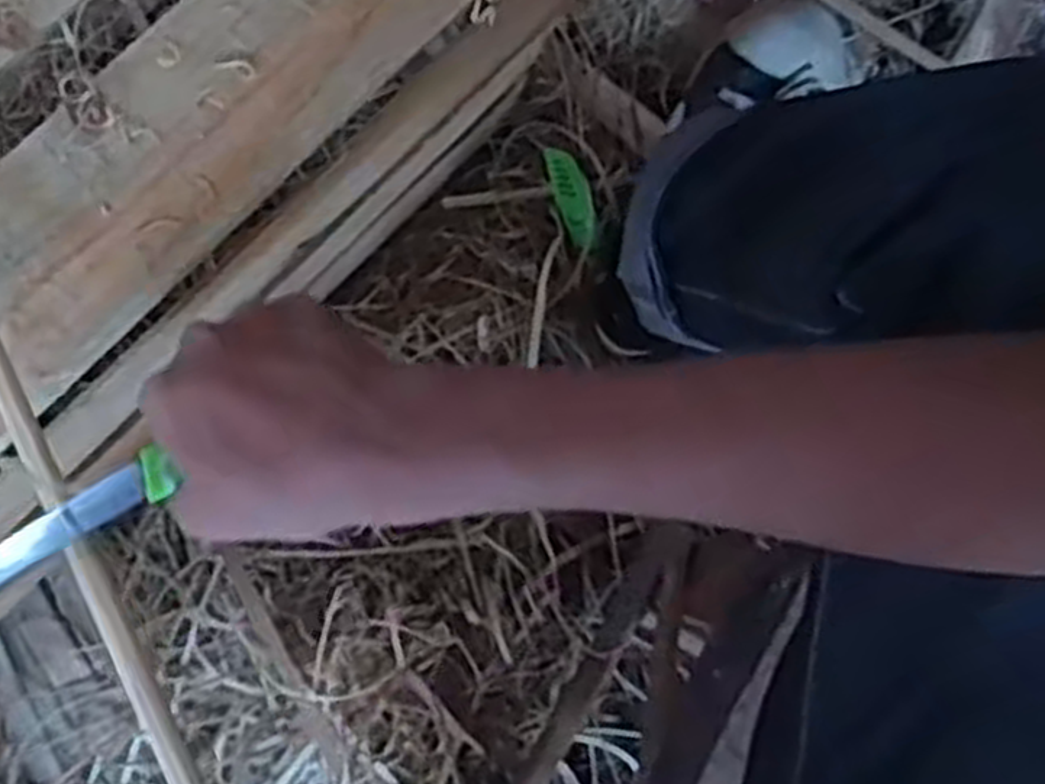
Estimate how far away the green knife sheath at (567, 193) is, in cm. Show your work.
Opposite edges: (559, 148), (586, 254)
True span ≈ 8.0 cm
Span in pixels = √((586 - 559)² + (254 - 148)²) = 109 px
Focal length ≈ 1160 px
Distance from the camera = focal length × true span / span in pixels = 1160 × 8.0 / 109 = 85.1 cm
